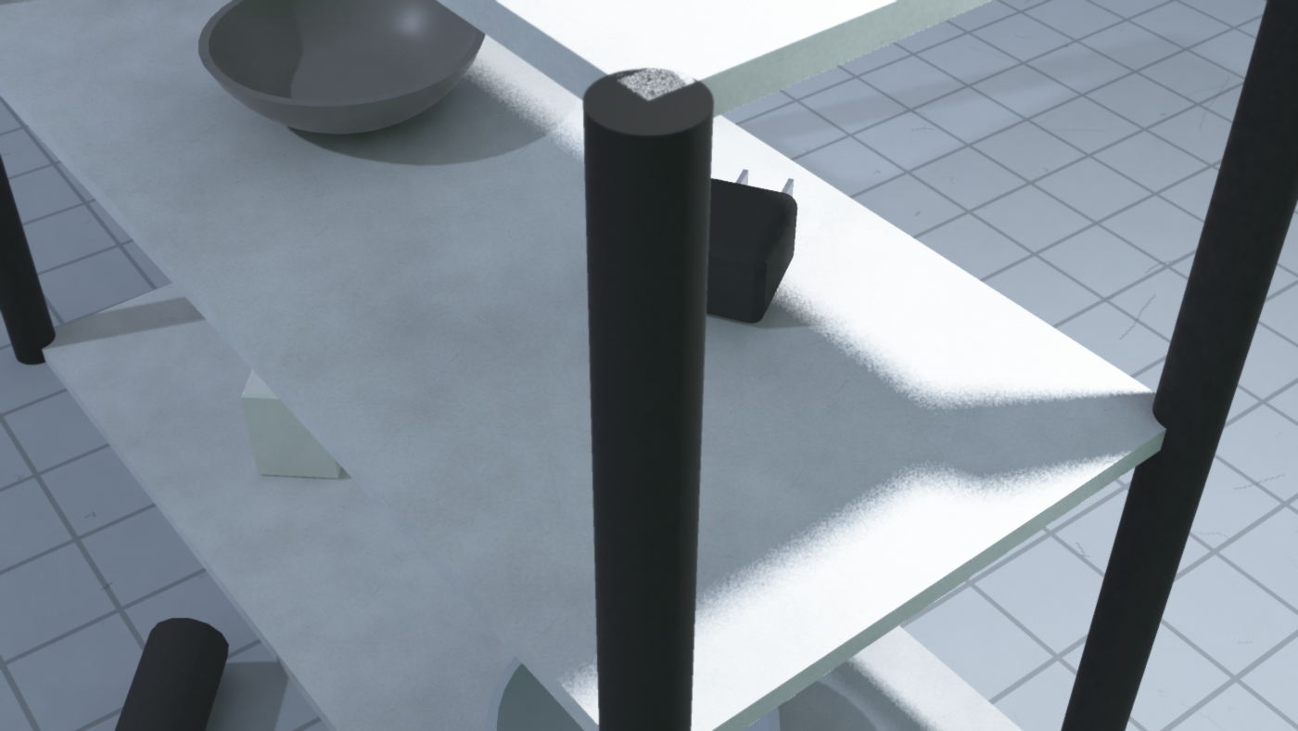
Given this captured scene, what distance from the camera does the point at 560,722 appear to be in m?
0.468

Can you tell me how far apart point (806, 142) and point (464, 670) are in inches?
13.64

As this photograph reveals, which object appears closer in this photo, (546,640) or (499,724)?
(546,640)

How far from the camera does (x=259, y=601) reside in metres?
0.515

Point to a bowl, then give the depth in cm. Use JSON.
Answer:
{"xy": [337, 59], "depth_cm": 49.0}

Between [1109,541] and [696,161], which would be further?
[1109,541]

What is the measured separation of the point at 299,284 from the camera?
16.08 inches

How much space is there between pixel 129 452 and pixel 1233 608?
388mm

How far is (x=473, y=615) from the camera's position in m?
0.511

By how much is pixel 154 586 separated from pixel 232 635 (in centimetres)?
3.7

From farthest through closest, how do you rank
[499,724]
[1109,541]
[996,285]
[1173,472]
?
[996,285], [1109,541], [499,724], [1173,472]

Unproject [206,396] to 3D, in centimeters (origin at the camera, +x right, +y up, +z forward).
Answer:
(-16.7, -1.2, 59.3)

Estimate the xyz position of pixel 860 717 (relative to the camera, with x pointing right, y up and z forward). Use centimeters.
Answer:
(6.5, -10.8, 48.1)

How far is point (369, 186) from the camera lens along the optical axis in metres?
0.443

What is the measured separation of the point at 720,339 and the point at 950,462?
0.220 ft

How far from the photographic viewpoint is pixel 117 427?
579mm

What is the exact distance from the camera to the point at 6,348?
62.4cm

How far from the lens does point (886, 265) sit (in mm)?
416
